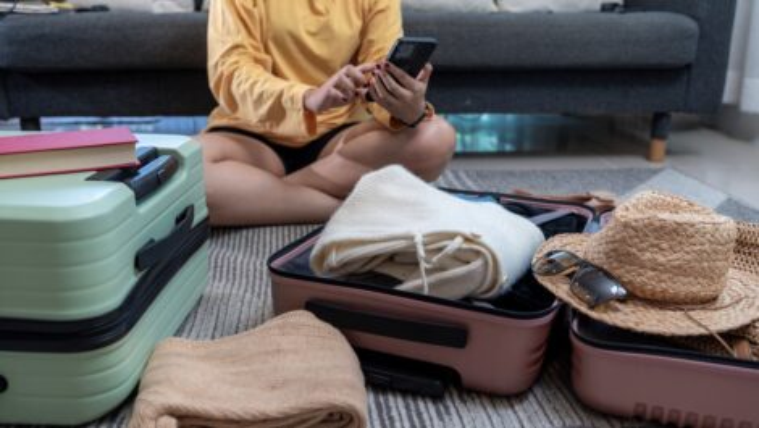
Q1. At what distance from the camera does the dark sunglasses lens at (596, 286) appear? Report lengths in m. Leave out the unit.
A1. 1.402

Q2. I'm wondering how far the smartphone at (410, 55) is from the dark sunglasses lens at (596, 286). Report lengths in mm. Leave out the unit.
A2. 649

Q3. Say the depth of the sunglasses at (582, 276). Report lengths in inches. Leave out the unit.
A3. 56.2

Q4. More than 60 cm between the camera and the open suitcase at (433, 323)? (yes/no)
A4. Yes.

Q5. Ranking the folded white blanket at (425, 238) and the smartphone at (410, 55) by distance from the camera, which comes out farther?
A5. smartphone

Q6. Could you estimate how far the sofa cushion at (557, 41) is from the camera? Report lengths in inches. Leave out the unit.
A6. 110.1

